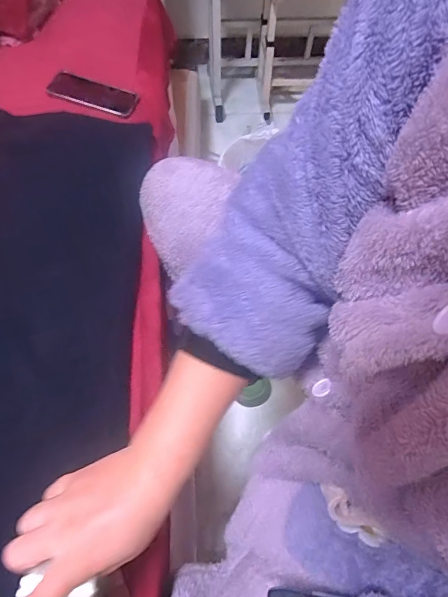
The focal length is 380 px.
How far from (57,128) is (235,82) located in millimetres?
1105

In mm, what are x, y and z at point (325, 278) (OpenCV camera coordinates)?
(80, -16, 301)

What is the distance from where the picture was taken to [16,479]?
1.362ft

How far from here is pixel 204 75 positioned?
1.597m

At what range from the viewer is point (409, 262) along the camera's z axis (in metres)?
0.218

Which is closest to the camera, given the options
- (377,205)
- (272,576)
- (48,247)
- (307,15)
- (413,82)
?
(413,82)

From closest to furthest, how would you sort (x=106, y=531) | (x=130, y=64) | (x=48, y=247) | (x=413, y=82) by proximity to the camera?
(x=413, y=82)
(x=106, y=531)
(x=48, y=247)
(x=130, y=64)

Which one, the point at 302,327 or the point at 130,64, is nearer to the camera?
the point at 302,327

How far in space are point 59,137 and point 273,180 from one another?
507 millimetres

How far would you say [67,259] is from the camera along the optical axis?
0.518m

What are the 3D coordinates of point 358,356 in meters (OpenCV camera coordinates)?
(0.077, 0.033, 0.220)

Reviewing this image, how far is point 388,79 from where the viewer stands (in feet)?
0.713

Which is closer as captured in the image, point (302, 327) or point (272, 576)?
point (302, 327)

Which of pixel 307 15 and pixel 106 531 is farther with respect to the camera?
pixel 307 15

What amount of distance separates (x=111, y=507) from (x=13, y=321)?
0.264 meters

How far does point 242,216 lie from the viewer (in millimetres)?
325

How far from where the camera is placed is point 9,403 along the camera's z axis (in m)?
0.439

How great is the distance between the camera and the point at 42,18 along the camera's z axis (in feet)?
2.811

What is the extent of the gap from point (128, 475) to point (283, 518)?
169 mm

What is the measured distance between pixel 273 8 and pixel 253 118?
336 millimetres

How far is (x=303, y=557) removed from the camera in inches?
13.47

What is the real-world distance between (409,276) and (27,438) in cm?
42.9

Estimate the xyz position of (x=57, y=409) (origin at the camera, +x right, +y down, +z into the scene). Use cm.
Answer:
(-19.7, 13.1, 45.4)
